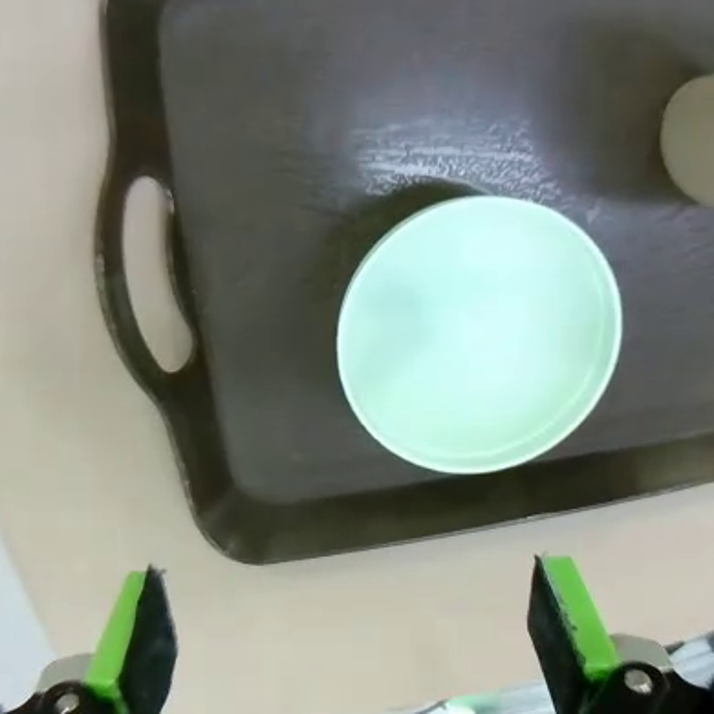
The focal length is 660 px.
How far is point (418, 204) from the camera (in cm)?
28.6
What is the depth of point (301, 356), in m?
0.306
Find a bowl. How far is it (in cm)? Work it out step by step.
Pixel: (478, 332)
Opposite edges: (335, 335), (621, 335)
Span in the image = 621 − 335 = 286 px
Real span ≈ 11.6 cm
Distance = focal length × real span ÷ span in the image = 660 × 11.6 ÷ 286 = 26.8 cm
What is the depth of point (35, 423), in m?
0.301
